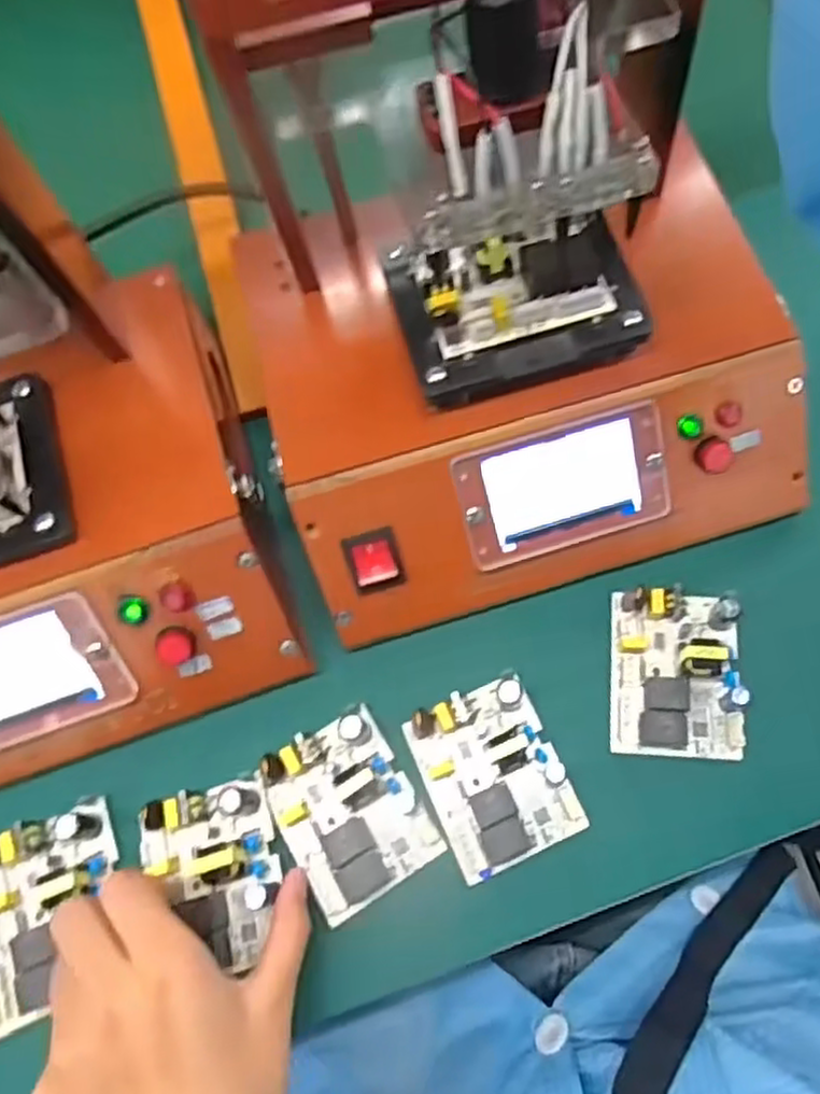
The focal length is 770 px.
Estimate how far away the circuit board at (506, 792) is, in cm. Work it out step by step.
Endpoints: (453, 691), (529, 857)
Actual span ≈ 8.5 cm
Span in pixels = √((529 - 453)² + (857 - 691)²) = 183 px
Depth = focal length · actual span / span in pixels = 770 · 8.5 / 183 = 35.8 cm
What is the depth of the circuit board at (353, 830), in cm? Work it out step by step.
Endpoints: (297, 733), (387, 893)
Actual span ≈ 8.5 cm
Span in pixels = √((387 - 297)² + (893 - 733)²) = 184 px
Depth = focal length · actual span / span in pixels = 770 · 8.5 / 184 = 35.6 cm
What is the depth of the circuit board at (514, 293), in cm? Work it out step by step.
Endpoints: (401, 322), (621, 270)
Actual span ≈ 10.1 cm
Span in pixels = √((621 - 401)² + (322 - 270)²) = 226 px
Depth = focal length · actual span / span in pixels = 770 · 10.1 / 226 = 34.4 cm
